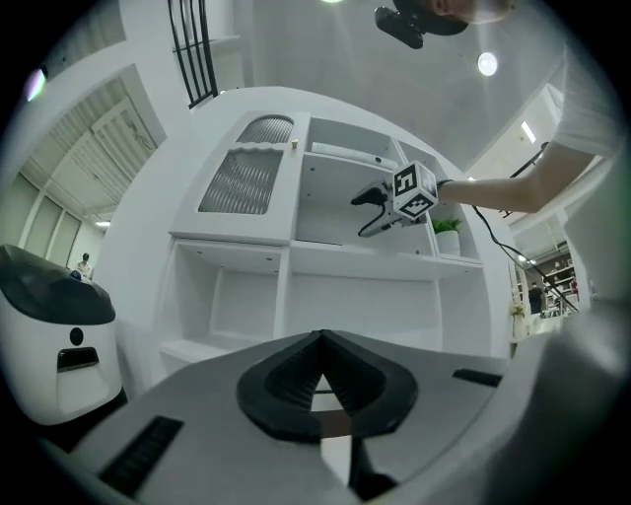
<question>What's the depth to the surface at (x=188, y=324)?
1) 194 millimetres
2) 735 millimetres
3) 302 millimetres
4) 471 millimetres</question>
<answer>3)</answer>
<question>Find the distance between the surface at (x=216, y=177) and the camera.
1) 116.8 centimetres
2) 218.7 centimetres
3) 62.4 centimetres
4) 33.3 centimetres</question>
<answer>4)</answer>
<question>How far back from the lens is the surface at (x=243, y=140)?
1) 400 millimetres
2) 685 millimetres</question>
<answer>1)</answer>
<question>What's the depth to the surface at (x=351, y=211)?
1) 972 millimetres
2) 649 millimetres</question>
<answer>2)</answer>
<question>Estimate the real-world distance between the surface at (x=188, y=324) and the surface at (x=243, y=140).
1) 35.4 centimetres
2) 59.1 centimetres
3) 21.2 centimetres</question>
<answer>2)</answer>
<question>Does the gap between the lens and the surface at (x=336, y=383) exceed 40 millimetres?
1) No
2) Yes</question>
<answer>2)</answer>
